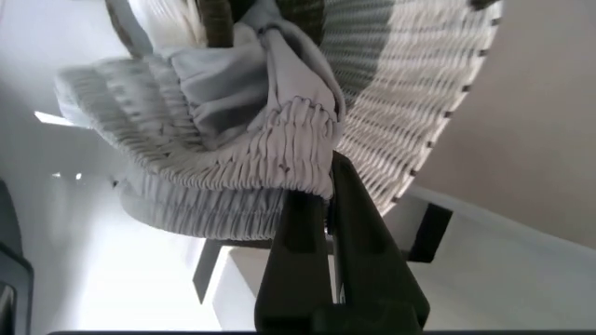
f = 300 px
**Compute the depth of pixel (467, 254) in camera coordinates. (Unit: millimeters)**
That's 888 mm.

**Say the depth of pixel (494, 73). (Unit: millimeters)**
Its depth is about 792 mm.

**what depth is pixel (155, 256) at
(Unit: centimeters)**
Somewhere near 66.0 cm.

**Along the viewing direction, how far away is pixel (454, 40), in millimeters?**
The camera is 309 mm from pixel (454, 40).

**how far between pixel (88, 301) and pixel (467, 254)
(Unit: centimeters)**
Just about 99.7 cm.

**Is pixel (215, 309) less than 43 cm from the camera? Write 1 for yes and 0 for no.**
0

